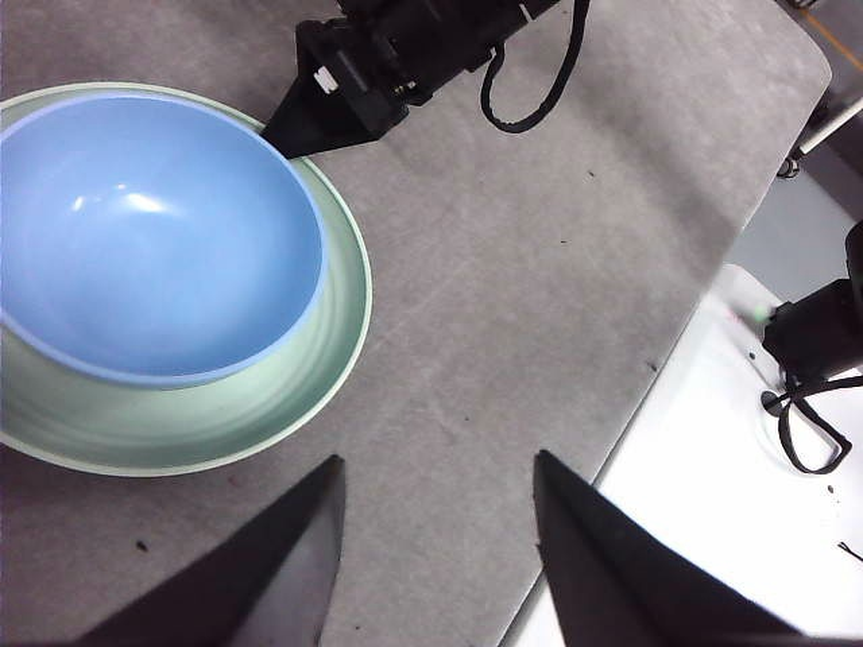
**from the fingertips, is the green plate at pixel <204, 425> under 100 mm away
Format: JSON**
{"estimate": false}

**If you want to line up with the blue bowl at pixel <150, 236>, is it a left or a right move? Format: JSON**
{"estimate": "left"}

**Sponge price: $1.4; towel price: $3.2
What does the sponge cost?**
$1.4

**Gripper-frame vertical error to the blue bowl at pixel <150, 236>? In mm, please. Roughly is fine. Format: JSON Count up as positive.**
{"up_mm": 8}

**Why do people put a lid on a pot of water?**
A lid traps heat so the water boils faster.

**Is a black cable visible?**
Yes, it is.

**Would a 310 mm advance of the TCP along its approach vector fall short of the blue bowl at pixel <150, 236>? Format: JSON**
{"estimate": false}

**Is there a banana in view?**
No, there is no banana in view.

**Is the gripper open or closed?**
The gripper at the bottom edge is open.

